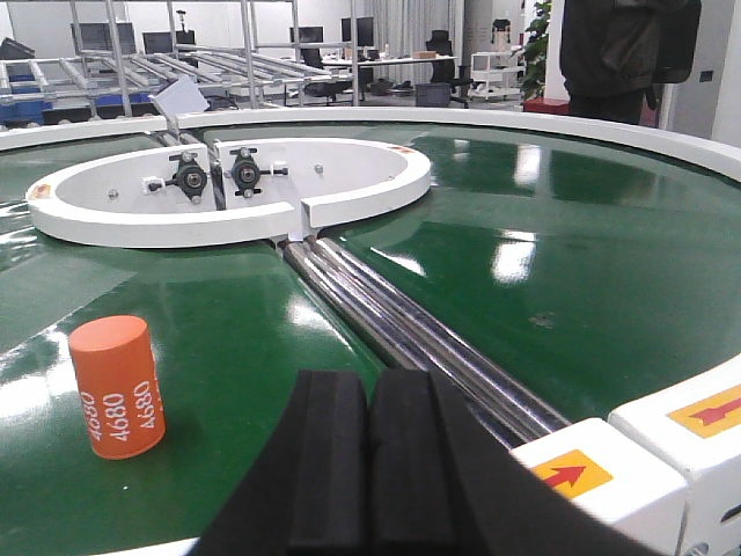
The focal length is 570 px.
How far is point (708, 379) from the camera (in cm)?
33.7
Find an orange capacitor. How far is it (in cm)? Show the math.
Pixel: (117, 386)
Endpoints: (104, 318), (134, 456)
Size in pixels = sqrt((134 - 104)**2 + (456 - 318)**2) = 141 px
Actual size ~ 8.6 cm
Depth = focal length * actual size / size in pixels = 570 * 8.6 / 141 = 34.8 cm
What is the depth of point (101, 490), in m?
0.329
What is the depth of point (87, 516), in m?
0.311
